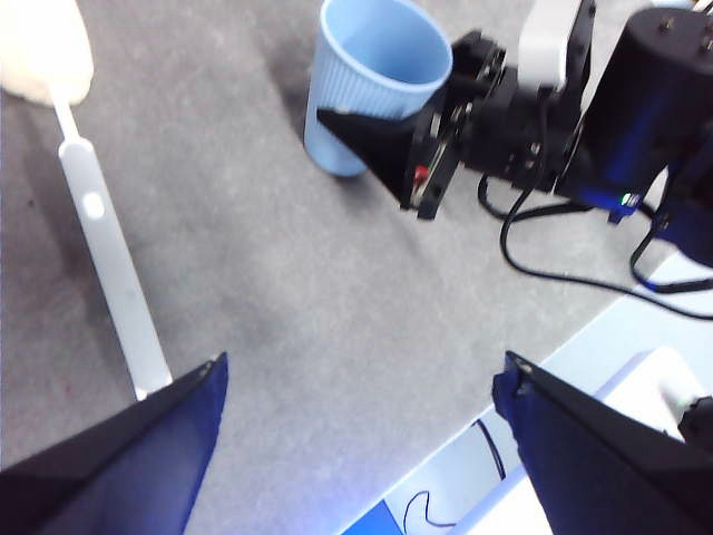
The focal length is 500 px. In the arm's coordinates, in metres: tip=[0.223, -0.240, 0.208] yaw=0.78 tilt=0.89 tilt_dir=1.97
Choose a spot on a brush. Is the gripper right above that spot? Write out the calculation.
Brush: pixel (106, 262)
Going straight down, the gripper lands at: (222, 461)
Offset right in the picture: about -0.080 m
Offset up in the picture: about 0.106 m
Picture right, in the arm's axes = (cos(yaw), sin(yaw)) = (cos(0.78), sin(0.78)) = (0.711, 0.703)
Picture up, in the arm's axes = (-sin(yaw), cos(yaw)) = (-0.703, 0.711)
Move = offset right * picture right + offset up * picture up = -0.080 * (0.711, 0.703) + 0.106 * (-0.703, 0.711) = (-0.131, 0.019) m
Goal = tip + move = (0.223, -0.240) + (-0.131, 0.019) = (0.092, -0.221) m
Distance to move = sqrt((-0.131)^2 + 0.019^2) = 0.132 m
Lined up (within 0.02 m)? 0.132 >= 0.02, so no
